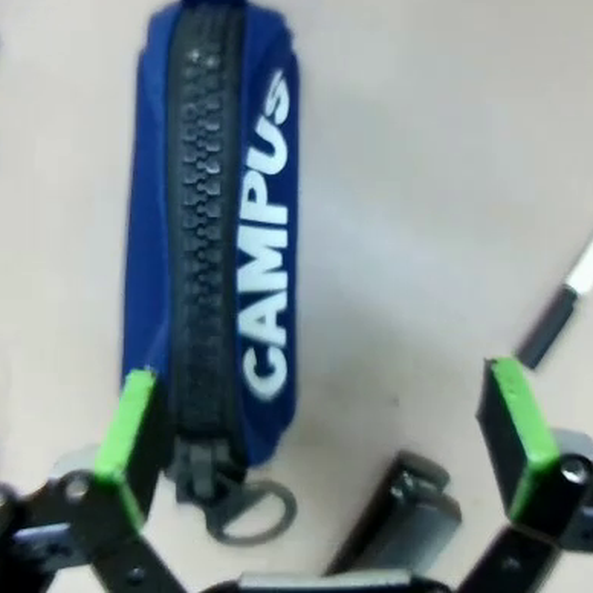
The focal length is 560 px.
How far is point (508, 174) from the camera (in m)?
0.290
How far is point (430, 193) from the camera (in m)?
0.287
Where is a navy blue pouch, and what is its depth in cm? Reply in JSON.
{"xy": [214, 179], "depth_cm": 19.2}
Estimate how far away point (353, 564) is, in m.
0.266
